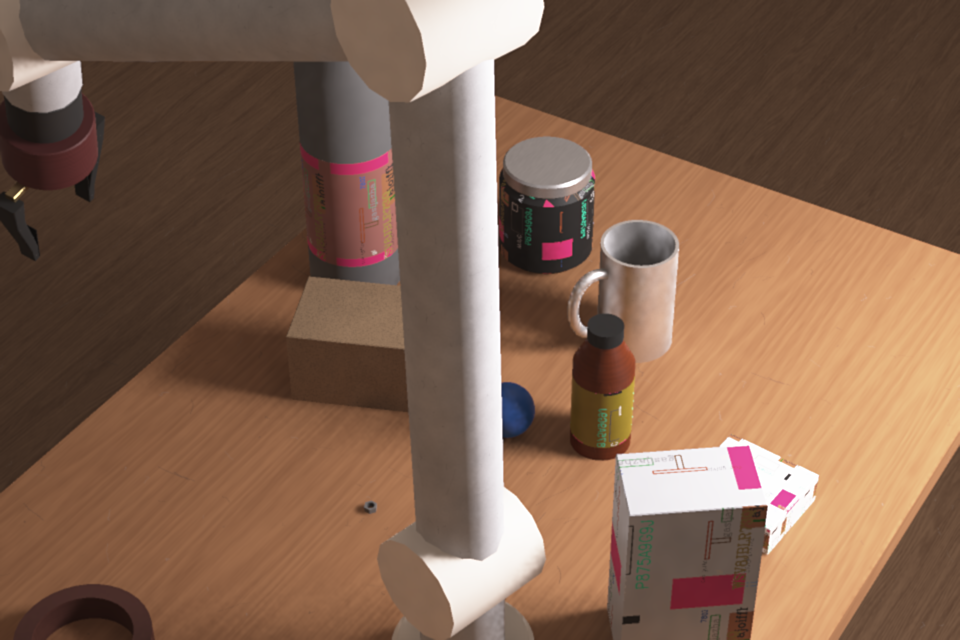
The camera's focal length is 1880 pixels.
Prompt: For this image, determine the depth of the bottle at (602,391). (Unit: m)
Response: about 1.54 metres

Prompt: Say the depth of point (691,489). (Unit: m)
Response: about 1.33 metres

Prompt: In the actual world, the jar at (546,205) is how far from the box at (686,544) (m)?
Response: about 0.48 metres

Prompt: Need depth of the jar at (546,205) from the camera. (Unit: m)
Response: about 1.72 metres

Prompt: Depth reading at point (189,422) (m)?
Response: about 1.62 metres

